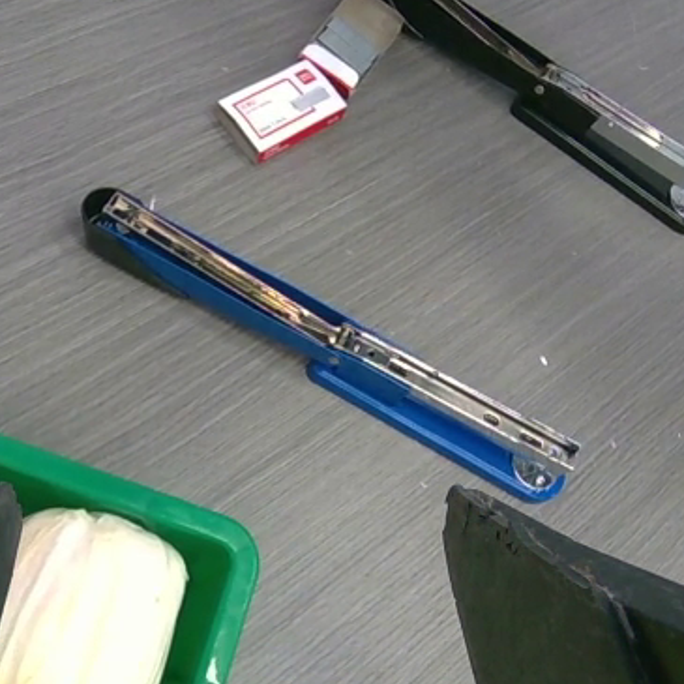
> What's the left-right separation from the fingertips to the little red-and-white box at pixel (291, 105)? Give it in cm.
Roughly 3.2 cm right for the little red-and-white box at pixel (291, 105).
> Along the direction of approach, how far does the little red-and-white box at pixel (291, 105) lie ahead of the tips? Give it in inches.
12.6 in forward.
